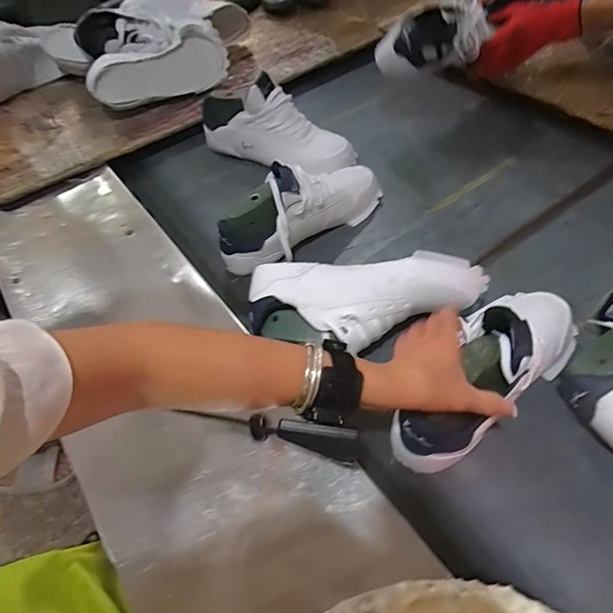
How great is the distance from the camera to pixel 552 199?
2.359 feet

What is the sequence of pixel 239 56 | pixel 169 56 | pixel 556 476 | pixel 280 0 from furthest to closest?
pixel 280 0
pixel 239 56
pixel 169 56
pixel 556 476

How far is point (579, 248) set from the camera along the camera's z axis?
0.646m

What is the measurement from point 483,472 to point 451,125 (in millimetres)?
712

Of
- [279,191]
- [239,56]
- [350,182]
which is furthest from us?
[239,56]

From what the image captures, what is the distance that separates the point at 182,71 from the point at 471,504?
91.0 centimetres

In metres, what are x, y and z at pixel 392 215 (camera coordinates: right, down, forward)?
(0.144, -0.152, 0.719)

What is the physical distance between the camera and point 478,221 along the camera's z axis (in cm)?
70.0

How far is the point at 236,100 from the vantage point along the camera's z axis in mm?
768

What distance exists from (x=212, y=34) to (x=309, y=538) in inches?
36.52

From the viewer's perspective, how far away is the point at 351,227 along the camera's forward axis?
0.707m

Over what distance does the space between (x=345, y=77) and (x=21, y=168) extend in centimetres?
69.0

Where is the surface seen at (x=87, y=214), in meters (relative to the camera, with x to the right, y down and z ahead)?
(-0.377, -0.159, 0.739)

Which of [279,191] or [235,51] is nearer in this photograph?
[279,191]

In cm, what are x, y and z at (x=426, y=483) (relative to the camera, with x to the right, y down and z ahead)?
(13.1, 19.3, 46.9)

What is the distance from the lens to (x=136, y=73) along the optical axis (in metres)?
0.836

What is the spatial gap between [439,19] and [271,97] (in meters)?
0.308

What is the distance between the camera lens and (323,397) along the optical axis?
35.3cm

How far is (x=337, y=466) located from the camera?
0.443 metres

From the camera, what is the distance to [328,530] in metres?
0.413

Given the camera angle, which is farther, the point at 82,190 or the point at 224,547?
the point at 82,190

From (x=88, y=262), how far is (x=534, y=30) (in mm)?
838
